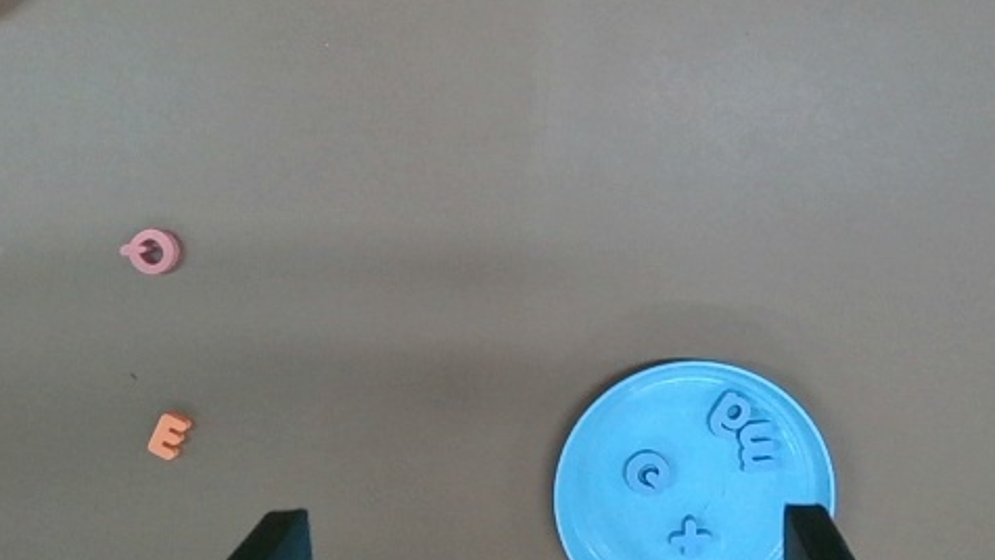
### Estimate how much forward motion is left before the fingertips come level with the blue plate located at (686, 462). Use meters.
0.41 m

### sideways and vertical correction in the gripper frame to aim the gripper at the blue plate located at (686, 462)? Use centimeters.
Right 8 cm; down 16 cm

